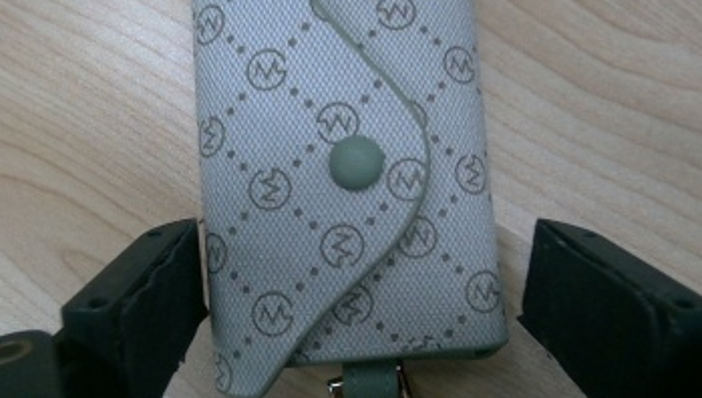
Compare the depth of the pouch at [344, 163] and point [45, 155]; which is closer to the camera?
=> The pouch at [344, 163] is in front.
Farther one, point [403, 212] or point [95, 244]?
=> Point [95, 244], it's more distant.
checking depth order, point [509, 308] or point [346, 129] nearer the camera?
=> I'd say point [346, 129].
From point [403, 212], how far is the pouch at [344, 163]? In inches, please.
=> About 0.6 inches apart.
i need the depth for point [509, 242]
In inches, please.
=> Around 4.4 inches.
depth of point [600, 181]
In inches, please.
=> Around 4.5 inches.
